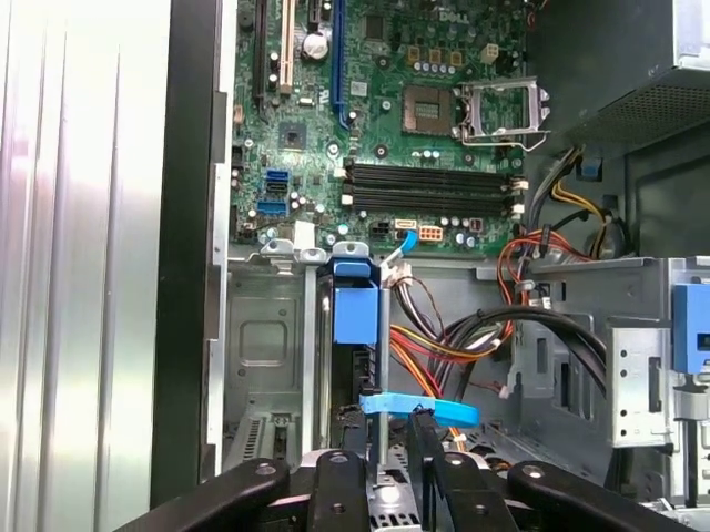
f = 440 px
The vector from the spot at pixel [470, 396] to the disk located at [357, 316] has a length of 8 in.
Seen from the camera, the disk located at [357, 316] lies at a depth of 8 in.
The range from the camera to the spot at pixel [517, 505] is 4 in.
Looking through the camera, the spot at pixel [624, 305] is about 10 in away.
